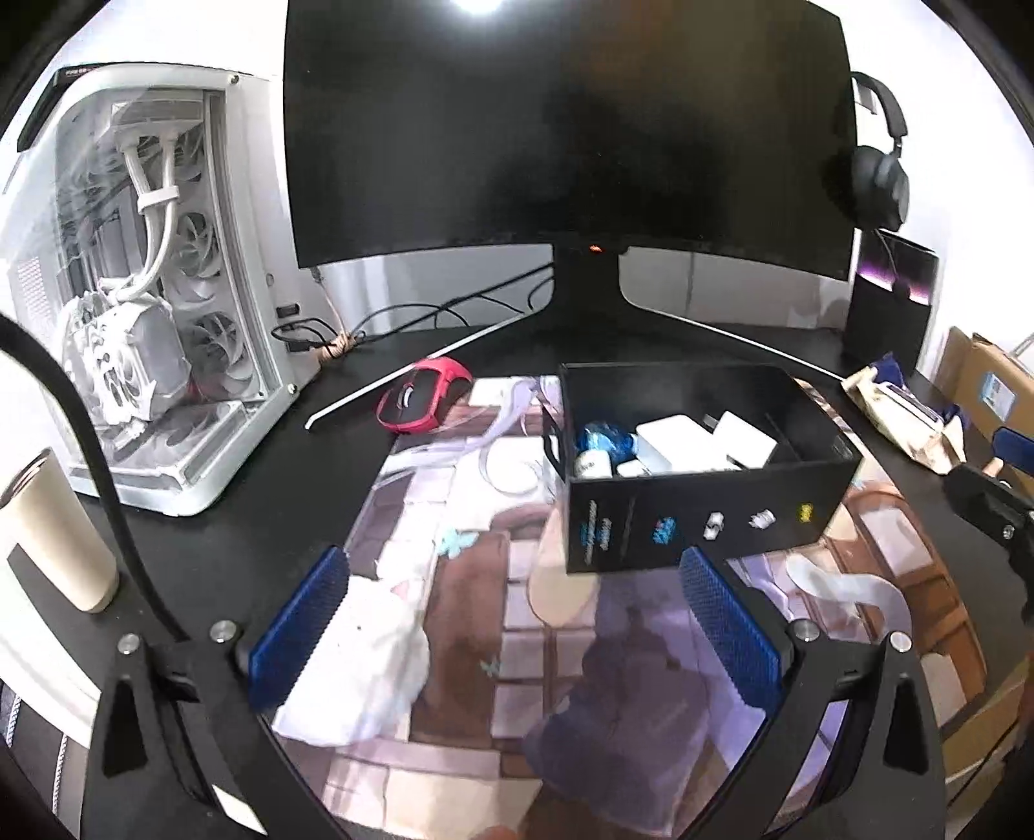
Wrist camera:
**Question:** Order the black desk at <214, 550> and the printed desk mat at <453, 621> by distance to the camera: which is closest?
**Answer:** printed desk mat

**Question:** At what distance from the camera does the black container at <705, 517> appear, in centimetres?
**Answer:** 17.9

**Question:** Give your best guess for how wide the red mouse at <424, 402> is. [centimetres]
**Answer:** 5.5

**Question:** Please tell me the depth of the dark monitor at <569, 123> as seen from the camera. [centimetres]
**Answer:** 26.1

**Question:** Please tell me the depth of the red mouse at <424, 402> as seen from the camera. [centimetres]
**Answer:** 33.0

